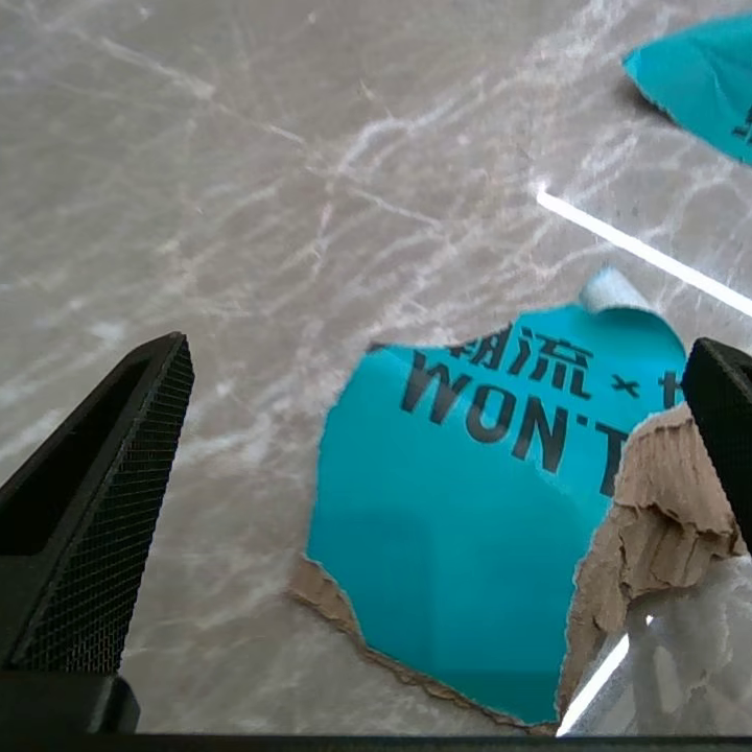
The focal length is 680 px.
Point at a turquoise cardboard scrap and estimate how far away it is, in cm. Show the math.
Position in the image: (477, 426)
Endpoints: (328, 416), (599, 522)
Size in the image = √((599 - 328)² + (522 - 416)²) = 291 px
True size ≈ 5.5 cm
Distance from the camera = focal length × true size / size in the image = 680 × 5.5 / 291 = 12.9 cm
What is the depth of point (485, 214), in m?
0.200
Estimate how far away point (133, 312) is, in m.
0.191
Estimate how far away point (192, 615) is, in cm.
14.1
